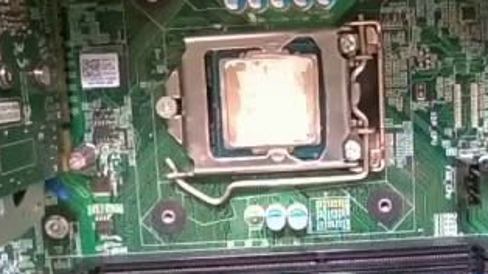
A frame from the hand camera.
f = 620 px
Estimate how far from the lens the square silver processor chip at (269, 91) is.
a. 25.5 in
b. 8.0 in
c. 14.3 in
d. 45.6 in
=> b.
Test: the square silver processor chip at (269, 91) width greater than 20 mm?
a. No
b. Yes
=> b.
